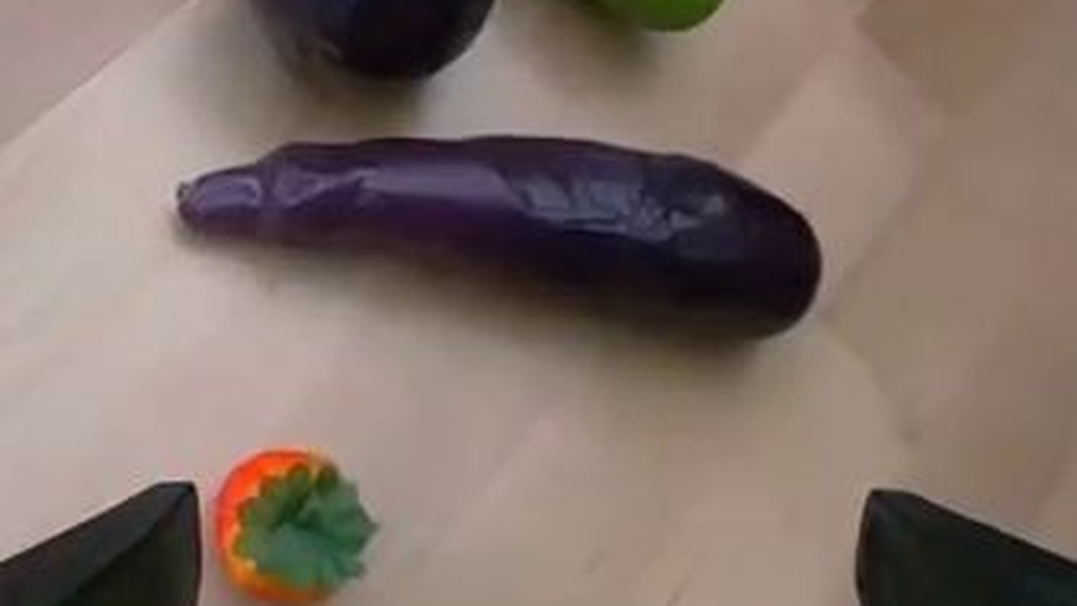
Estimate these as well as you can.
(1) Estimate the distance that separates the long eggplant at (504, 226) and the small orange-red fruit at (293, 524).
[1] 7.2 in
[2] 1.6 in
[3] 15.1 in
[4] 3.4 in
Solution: 4
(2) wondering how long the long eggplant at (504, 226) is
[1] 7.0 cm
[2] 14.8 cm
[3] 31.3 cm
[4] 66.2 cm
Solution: 2
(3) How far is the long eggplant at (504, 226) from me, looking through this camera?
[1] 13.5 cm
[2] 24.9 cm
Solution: 2
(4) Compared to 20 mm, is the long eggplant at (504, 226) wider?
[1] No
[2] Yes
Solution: 2
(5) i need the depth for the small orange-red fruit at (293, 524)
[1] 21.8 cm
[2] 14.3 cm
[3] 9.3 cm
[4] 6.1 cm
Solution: 1
